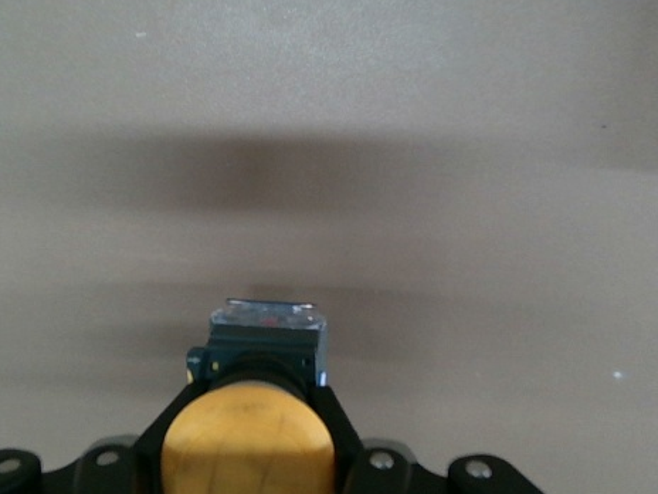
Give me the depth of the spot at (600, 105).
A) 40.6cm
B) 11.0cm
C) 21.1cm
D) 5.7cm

C)

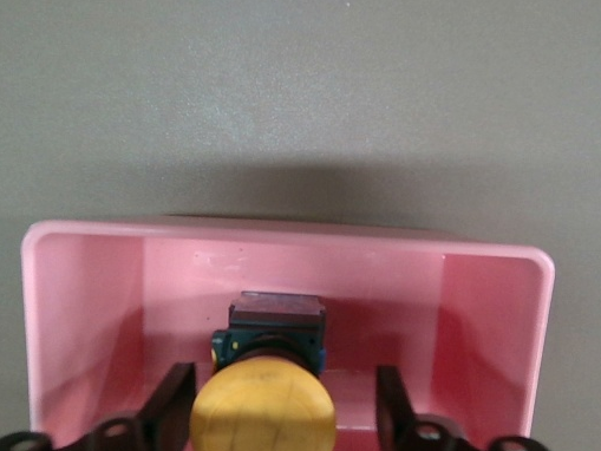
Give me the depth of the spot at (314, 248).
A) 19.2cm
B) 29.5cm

A)

